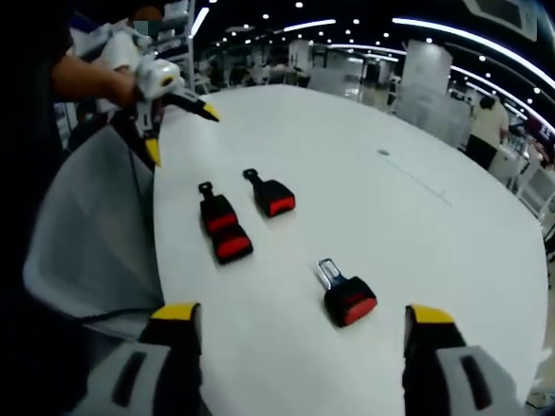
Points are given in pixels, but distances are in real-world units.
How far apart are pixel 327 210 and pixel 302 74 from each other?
15.606 ft

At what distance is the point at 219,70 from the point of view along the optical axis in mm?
3799

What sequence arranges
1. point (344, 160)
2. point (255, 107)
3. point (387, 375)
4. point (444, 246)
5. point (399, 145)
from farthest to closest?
1. point (255, 107)
2. point (399, 145)
3. point (344, 160)
4. point (444, 246)
5. point (387, 375)

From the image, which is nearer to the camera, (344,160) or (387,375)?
(387,375)

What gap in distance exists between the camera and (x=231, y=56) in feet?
11.952

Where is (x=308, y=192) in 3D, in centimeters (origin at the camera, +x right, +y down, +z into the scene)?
(5.8, -2.9, 37.2)

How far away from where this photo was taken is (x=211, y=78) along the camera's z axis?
3.848 metres

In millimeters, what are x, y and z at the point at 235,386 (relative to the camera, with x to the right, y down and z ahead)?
(-48, 180, 140)

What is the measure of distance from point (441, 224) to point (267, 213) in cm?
34.4

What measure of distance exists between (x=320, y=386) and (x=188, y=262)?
9.13 inches

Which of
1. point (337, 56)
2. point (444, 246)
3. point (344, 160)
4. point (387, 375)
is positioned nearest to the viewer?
point (387, 375)

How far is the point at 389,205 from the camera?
34.4 centimetres

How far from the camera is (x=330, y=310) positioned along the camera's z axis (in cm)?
20.0

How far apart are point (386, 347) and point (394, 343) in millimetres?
11

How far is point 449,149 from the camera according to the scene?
64.5 cm

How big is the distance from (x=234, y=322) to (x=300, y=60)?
508.3 centimetres

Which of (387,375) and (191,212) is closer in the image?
(387,375)

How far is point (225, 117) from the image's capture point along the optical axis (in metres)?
0.799

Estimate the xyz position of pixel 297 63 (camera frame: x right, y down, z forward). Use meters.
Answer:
(0.390, -3.425, 3.796)

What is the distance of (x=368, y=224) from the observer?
0.308 m

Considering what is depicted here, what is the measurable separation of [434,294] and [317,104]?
1031 mm

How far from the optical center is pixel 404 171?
446mm
